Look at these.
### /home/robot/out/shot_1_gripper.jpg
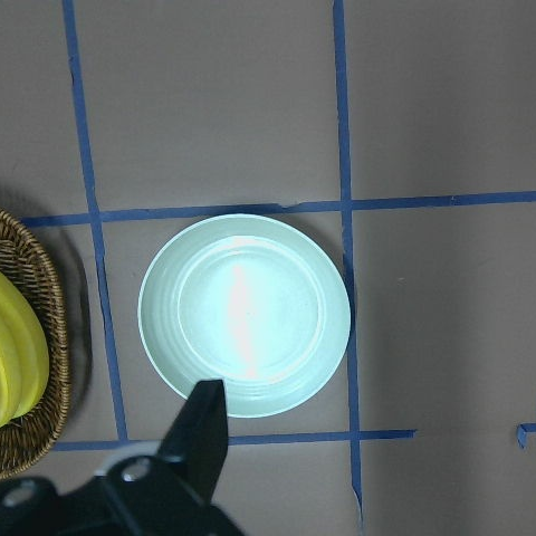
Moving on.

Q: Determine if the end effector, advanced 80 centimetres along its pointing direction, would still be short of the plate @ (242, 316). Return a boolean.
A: false
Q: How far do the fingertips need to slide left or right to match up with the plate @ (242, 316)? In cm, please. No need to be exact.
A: left by 12 centimetres
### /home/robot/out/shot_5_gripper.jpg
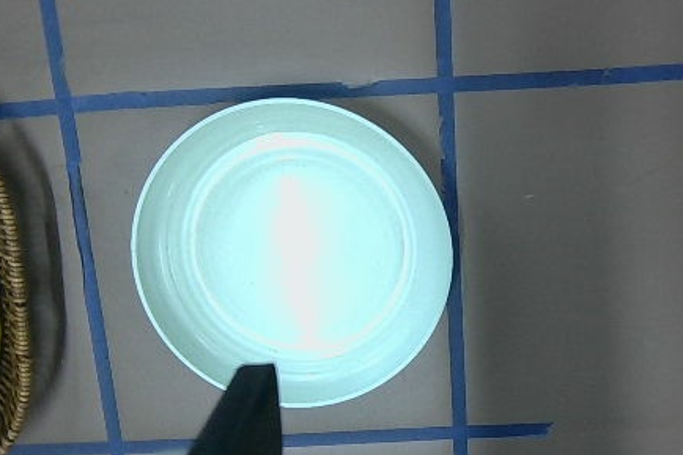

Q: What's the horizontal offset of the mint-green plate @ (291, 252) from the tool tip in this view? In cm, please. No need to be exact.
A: left by 12 centimetres
